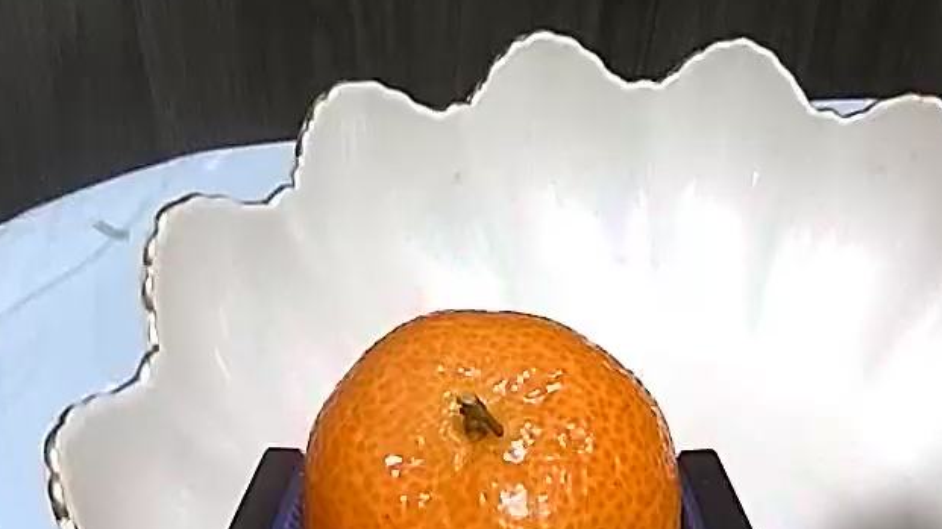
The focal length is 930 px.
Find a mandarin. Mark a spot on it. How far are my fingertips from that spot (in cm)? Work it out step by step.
Where the fingertips would meet: at (487, 476), depth ≈ 13.1 cm
Mandarin: at (493, 490), depth ≈ 9.2 cm
Ahead = object depth - fingertip depth = 9.2 - 13.1 = -3.9 cm
Right of the fingertips ≈ 0.1 cm
Down from the fingertips ≈ -0.9 cm
Total distance = √(ahead² + right² + down²) = √((-3.9)² + 0.1² + (-0.9)²) = 4.0 cm
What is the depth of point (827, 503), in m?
0.229
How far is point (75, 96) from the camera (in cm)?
34.1
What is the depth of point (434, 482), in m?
0.092
